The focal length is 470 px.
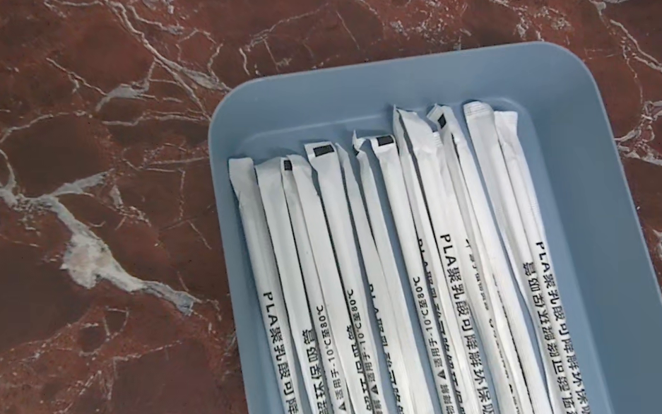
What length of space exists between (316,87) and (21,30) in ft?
0.51

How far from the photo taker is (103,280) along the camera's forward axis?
21.8 centimetres

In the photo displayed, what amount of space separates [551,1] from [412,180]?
146 mm

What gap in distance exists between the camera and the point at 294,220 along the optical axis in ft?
0.74

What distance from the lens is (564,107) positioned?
0.25 meters

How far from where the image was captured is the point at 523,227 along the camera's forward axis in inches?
9.91

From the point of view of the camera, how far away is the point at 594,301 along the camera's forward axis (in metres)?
0.25

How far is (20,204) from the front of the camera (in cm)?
21.8

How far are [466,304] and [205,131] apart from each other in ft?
0.50

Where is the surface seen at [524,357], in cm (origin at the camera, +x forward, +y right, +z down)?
(23.7, 9.3, 6.8)

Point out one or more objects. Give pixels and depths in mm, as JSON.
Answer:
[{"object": "packed straws", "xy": [394, 299], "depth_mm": 229}, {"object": "storage box", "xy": [607, 239], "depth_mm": 239}]

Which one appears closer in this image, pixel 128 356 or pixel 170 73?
pixel 128 356

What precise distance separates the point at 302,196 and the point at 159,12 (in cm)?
12.3

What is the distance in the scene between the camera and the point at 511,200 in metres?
0.25

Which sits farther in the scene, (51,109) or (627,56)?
(627,56)

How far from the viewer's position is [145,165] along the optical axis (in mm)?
232

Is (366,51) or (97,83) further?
(366,51)

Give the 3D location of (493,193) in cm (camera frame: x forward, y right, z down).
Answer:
(25.6, 8.4, -0.7)
